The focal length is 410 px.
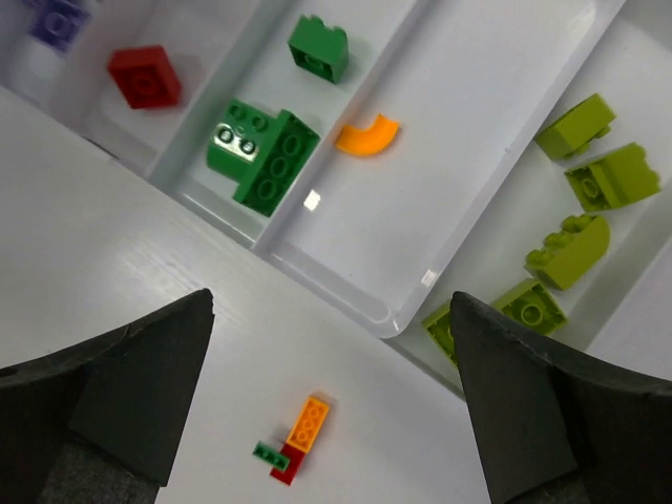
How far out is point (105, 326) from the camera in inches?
11.55

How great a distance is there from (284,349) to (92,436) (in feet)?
0.686

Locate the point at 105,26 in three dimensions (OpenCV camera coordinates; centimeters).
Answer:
(-15.2, -14.2, 25.9)

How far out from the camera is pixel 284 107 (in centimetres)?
28.0

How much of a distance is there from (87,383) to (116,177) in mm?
253

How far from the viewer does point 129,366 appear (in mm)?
94

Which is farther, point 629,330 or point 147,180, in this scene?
point 629,330

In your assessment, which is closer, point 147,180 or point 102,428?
point 102,428

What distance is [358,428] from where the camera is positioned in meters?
0.285

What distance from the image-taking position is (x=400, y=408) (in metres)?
0.284

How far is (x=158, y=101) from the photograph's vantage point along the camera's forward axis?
0.888ft

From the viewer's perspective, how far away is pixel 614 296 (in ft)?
0.800

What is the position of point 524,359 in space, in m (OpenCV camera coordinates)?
(0.038, 0.023, 0.087)

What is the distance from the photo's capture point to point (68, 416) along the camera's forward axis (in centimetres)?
7.4

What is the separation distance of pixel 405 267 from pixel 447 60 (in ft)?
0.464

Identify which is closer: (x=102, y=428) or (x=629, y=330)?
(x=102, y=428)

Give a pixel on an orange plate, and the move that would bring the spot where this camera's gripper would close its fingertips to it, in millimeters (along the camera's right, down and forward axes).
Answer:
(308, 422), offset (-19, 97, 125)

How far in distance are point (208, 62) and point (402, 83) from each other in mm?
134
